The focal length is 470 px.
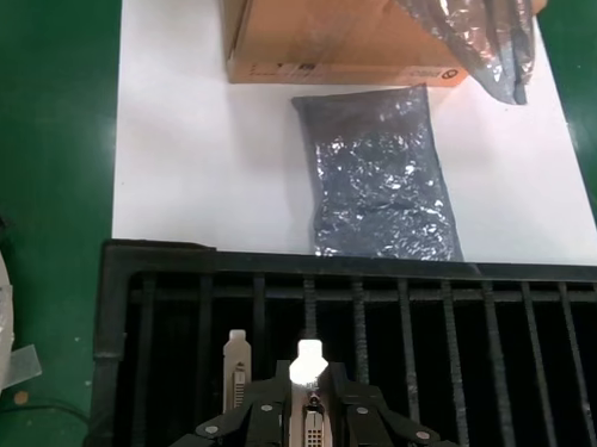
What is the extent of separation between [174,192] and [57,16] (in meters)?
1.01

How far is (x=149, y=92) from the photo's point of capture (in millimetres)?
510

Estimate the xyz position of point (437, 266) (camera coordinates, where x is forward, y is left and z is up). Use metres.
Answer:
(0.383, -0.112, -0.034)

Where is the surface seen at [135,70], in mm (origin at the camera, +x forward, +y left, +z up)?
(512, 183, 172)

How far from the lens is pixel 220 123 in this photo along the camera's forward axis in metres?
0.52

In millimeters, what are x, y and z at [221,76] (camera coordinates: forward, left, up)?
(538, 90, 172)

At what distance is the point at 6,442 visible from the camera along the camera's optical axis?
89.4 centimetres

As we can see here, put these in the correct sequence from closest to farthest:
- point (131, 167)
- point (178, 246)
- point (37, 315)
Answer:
point (178, 246)
point (131, 167)
point (37, 315)

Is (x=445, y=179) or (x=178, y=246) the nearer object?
(x=178, y=246)

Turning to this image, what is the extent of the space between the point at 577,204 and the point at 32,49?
123.8cm

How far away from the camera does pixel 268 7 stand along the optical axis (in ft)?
1.39

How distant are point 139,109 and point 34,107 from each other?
0.78 m

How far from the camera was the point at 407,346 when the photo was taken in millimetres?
370

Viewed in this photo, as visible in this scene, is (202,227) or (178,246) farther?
(202,227)

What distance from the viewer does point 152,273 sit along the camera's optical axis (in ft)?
1.06

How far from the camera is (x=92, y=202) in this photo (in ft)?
3.55

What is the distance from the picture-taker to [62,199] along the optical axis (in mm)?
1062

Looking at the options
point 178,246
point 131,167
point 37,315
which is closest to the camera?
point 178,246

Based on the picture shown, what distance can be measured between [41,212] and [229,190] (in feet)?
2.43

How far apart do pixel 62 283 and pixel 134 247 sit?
81.5 centimetres

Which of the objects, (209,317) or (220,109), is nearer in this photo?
(209,317)

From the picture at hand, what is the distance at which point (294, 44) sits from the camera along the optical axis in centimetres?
48.3

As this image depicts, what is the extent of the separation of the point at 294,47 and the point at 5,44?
1.01 meters
